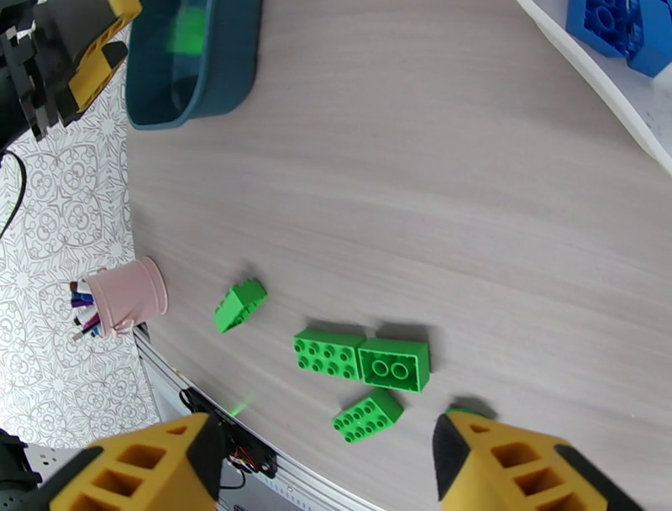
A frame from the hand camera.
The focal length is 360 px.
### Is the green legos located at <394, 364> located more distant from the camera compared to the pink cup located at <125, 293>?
no

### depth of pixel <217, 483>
approximately 3.3 inches

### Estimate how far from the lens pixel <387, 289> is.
approximately 10.0 inches

